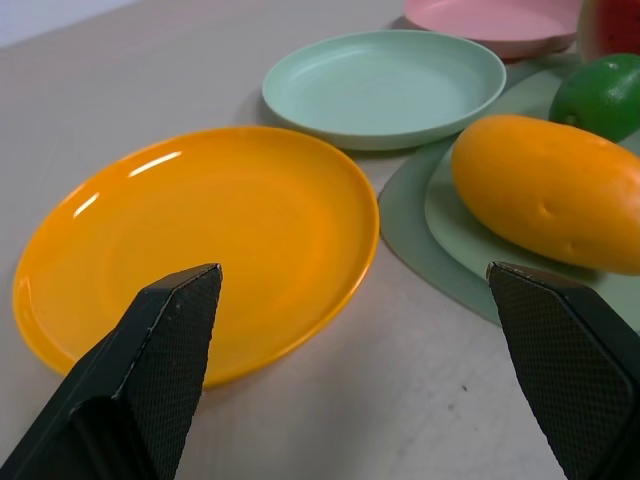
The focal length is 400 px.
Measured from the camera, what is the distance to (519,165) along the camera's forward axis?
0.166 metres

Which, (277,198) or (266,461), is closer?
(266,461)

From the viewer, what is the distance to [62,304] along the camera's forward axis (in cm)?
20.4

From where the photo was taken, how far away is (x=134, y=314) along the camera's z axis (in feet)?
0.232

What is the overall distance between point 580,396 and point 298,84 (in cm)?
32.2

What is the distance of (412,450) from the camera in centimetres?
14.9

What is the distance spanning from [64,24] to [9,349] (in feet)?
1.866

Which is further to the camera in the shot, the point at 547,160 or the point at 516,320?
the point at 547,160

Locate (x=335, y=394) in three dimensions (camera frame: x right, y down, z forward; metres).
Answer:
(0.007, 0.064, 0.166)

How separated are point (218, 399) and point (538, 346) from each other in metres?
0.139

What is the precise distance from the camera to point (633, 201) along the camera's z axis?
0.145 metres

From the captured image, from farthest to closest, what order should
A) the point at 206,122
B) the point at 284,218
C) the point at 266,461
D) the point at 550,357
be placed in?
1. the point at 206,122
2. the point at 284,218
3. the point at 266,461
4. the point at 550,357

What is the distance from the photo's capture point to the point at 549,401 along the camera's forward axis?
0.075 m

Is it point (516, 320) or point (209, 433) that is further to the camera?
point (209, 433)

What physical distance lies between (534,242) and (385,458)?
0.109m

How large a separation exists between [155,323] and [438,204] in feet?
0.601

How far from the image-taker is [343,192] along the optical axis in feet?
0.751

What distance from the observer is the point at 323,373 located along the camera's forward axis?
0.172m

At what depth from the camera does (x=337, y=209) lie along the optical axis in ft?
0.742

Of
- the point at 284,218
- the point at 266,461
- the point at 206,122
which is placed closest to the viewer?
the point at 266,461

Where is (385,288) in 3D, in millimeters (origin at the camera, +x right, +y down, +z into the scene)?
(33, 23, 195)

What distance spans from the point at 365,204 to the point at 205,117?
19.7cm

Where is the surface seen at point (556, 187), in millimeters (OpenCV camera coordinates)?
(96, -22, 157)
